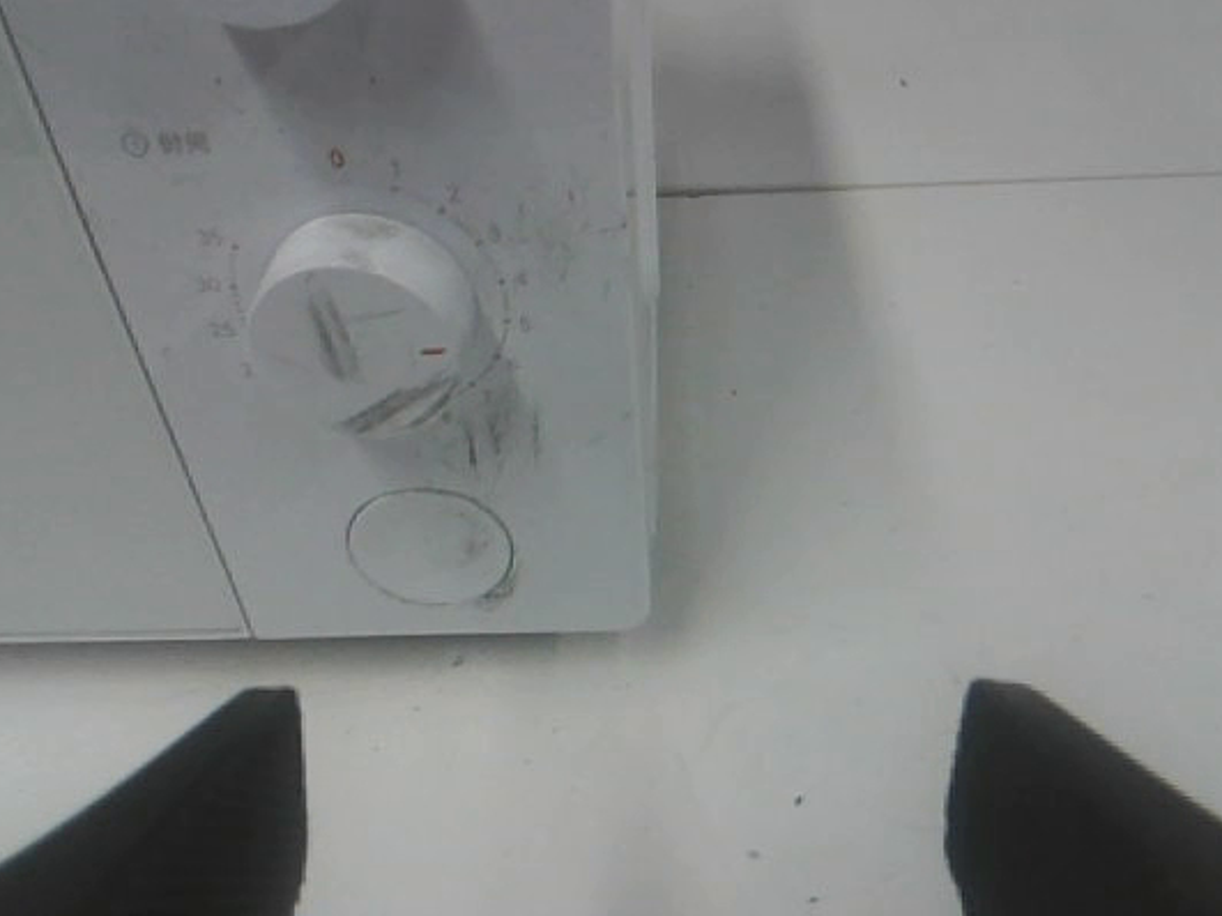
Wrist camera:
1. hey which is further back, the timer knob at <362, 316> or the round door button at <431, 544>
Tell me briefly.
The more distant is the round door button.
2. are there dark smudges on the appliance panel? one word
Yes
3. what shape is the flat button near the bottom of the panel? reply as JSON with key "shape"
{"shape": "round"}
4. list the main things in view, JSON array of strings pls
["white appliance with control panel", "timer knob", "partly visible upper knob", "button", "white surface", "two dark gripper fingers"]
